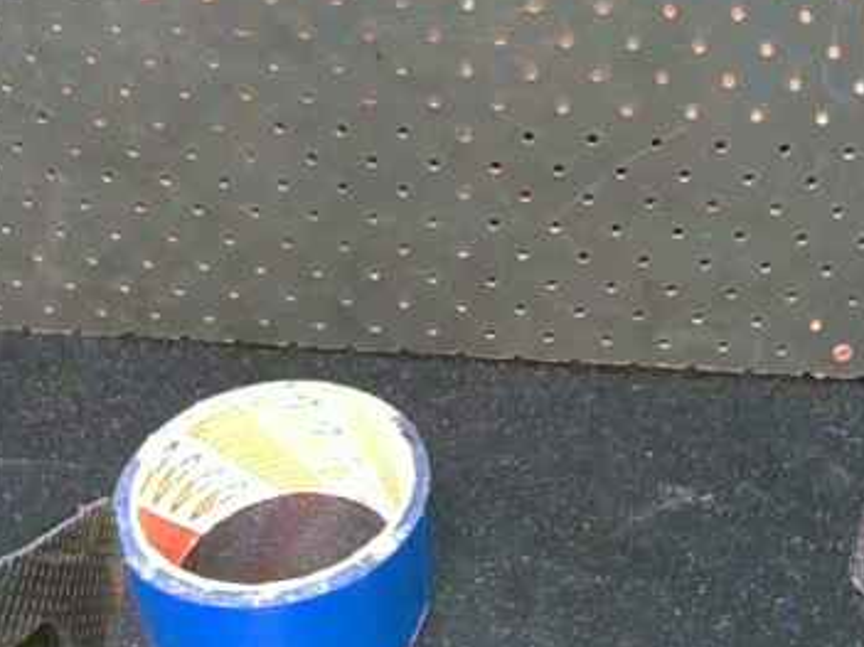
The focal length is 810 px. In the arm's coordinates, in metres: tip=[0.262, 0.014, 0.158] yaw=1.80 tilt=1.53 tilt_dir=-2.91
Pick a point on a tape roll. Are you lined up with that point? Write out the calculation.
Tape roll: pixel (274, 488)
Going straight down, the gripper lands: below the image
Offset right in the image ≈ -0.079 m
Offset up in the image ≈ 0.138 m
Image right, in the arm's axes = (cos(yaw), sin(yaw)) = (cos(1.80), sin(1.80)) = (-0.227, 0.974)
Image up, in the arm's axes = (-sin(yaw), cos(yaw)) = (-0.974, -0.227)
Move = offset right × image right + offset up × image up = -0.079 × (-0.227, 0.974) + 0.138 × (-0.974, -0.227) = (-0.116, -0.108) m
Goal = tip + move = (0.262, 0.014) + (-0.116, -0.108) = (0.146, -0.094) m
Length of the move = √((-0.116)² + (-0.108)²) = 0.158 m
Lined up (within 0.02 m)? 0.158 ≥ 0.02, so no
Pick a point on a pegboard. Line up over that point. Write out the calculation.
Pegboard: pixel (705, 89)
Going straight down, the gripper lands: below the image
Offset right in the image ≈ 0.079 m
Offset up in the image ≈ 0.233 m
Image right, in the arm's axes = (cos(yaw), sin(yaw)) = (cos(1.80), sin(1.80)) = (-0.227, 0.974)
Image up, in the arm's axes = (-sin(yaw), cos(yaw)) = (-0.974, -0.227)
Move = offset right × image right + offset up × image up = 0.079 × (-0.227, 0.974) + 0.233 × (-0.974, -0.227) = (-0.245, 0.024) m
Goal = tip + move = (0.262, 0.014) + (-0.245, 0.024) = (0.017, 0.038) m
Length of the move = √((-0.245)² + 0.024²) = 0.246 m
Lined up to begin with (within 0.02 m)? 0.246 ≥ 0.02, so no
